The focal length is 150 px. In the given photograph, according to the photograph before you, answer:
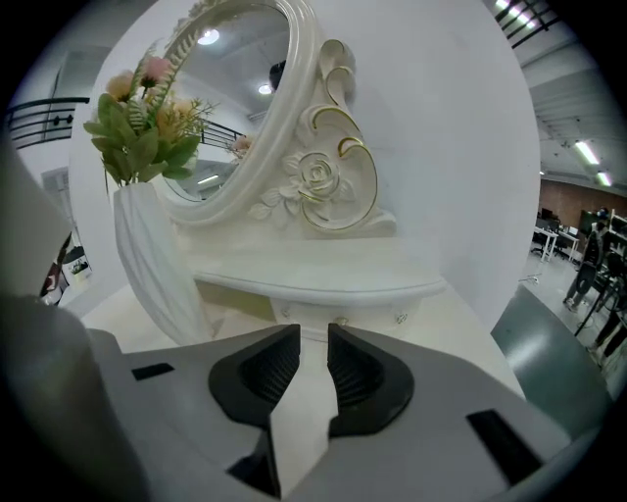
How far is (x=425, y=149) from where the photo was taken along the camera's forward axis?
0.520ft

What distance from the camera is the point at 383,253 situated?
0.587ft

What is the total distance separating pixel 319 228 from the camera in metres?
0.231

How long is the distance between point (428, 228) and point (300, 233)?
213 mm

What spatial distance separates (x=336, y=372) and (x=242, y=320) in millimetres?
175

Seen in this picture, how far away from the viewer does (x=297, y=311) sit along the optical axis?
15.6cm

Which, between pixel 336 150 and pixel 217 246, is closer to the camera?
pixel 336 150

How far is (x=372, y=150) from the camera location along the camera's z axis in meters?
0.177

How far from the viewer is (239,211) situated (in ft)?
0.799

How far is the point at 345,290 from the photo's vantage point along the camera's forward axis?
116 millimetres

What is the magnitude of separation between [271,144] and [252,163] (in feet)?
0.136

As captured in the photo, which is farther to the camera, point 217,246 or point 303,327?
point 217,246

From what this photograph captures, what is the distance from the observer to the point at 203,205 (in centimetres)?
25.0

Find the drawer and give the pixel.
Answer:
(359, 321)

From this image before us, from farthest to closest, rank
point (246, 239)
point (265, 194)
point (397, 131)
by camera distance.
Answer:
1. point (246, 239)
2. point (265, 194)
3. point (397, 131)

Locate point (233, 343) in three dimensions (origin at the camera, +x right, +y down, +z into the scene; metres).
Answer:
(-0.040, 0.047, 0.062)

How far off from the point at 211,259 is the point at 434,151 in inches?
15.08

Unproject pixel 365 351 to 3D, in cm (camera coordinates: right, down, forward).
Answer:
(2.7, 5.2, 6.5)
